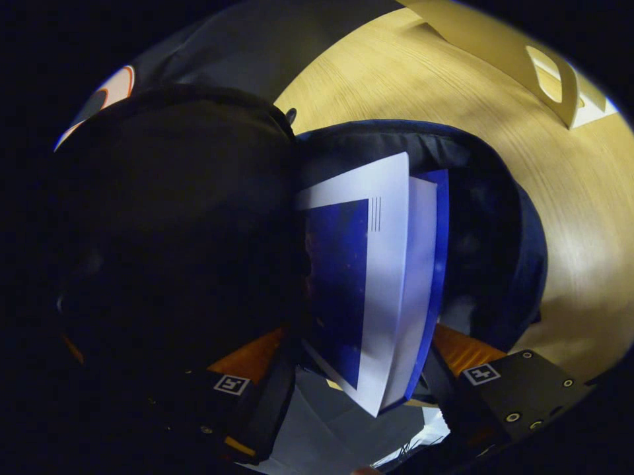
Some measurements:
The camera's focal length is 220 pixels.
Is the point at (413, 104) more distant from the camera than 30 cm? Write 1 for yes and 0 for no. 0
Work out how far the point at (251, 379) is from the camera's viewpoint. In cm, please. 6.6 cm
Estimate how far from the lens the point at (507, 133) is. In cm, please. 11.4 cm
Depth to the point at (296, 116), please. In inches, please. 15.2 in
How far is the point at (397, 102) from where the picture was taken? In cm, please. 20.6 cm
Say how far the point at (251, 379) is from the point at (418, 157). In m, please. 0.202 m
